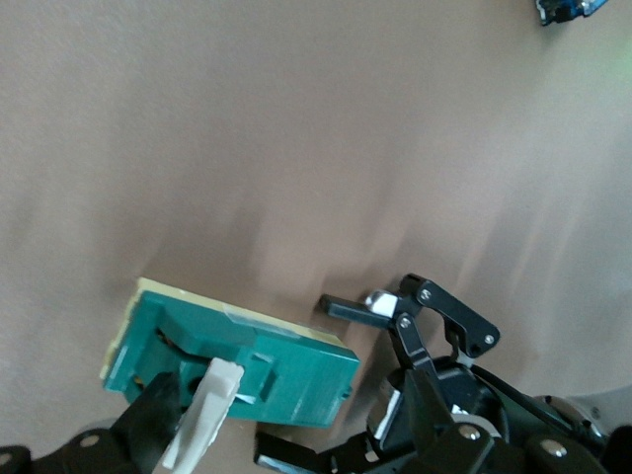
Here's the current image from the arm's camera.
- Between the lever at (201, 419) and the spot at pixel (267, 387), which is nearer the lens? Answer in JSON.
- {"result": "lever at (201, 419)"}
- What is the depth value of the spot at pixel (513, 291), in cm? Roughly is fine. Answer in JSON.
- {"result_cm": 30}
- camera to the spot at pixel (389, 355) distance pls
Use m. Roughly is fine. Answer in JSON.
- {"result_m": 0.26}
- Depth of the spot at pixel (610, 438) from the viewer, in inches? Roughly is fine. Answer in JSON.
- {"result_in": 7}
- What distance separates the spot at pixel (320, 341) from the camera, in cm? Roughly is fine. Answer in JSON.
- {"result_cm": 21}
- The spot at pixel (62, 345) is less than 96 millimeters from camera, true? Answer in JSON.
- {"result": false}
